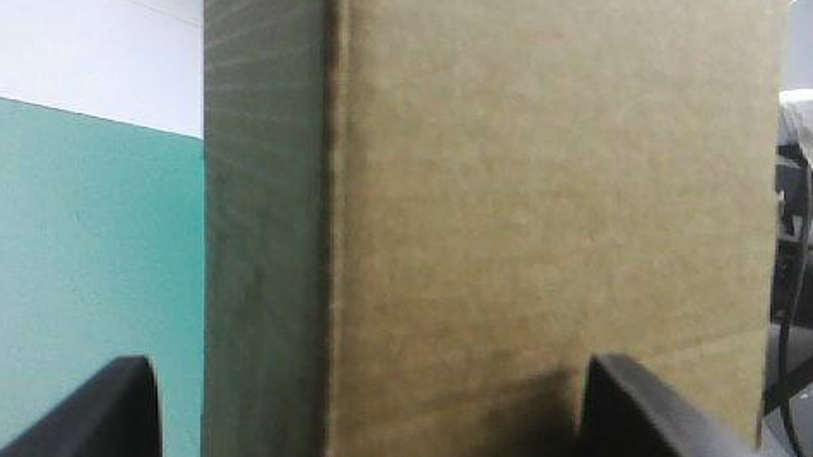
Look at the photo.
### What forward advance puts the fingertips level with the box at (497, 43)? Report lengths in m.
0.008 m

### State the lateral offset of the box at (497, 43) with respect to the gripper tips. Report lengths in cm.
right 1.5 cm

